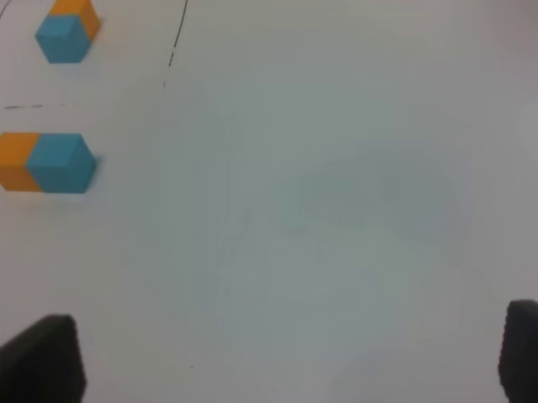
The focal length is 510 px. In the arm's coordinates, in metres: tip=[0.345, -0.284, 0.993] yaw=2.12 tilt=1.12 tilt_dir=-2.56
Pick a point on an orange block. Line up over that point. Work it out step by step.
Orange block: at (18, 146)
Where the gripper would land: below the picture
Gap right in the picture ≈ -0.230 m
Gap up in the picture ≈ 0.289 m
Picture right, in the arm's axes = (cos(yaw), sin(yaw)) = (cos(2.12), sin(2.12)) = (-0.522, 0.853)
Picture up, in the arm's axes = (-sin(yaw), cos(yaw)) = (-0.853, -0.522)
Move = gap right × picture right + gap up × picture up = -0.230 × (-0.522, 0.853) + 0.289 × (-0.853, -0.522) = (-0.126, -0.347) m
Target = tip + move = (0.345, -0.284) + (-0.126, -0.347) = (0.219, -0.631) m
Distance to move = √((-0.126)² + (-0.347)²) = 0.369 m
Lined up before moving (within 0.02 m)? 0.369 ≥ 0.02, so no
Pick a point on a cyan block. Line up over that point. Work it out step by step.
Cyan block: at (60, 163)
Where the gripper would land: below the picture
Gap right in the picture ≈ -0.186 m
Gap up in the picture ≈ 0.265 m
Picture right, in the arm's axes = (cos(yaw), sin(yaw)) = (cos(2.12), sin(2.12)) = (-0.522, 0.853)
Picture up, in the arm's axes = (-sin(yaw), cos(yaw)) = (-0.853, -0.522)
Move = gap right × picture right + gap up × picture up = -0.186 × (-0.522, 0.853) + 0.265 × (-0.853, -0.522) = (-0.129, -0.297) m
Target = tip + move = (0.345, -0.284) + (-0.129, -0.297) = (0.216, -0.581) m
Distance to move = √((-0.129)² + (-0.297)²) = 0.324 m
Lined up before moving (within 0.02 m)? 0.324 ≥ 0.02, so no
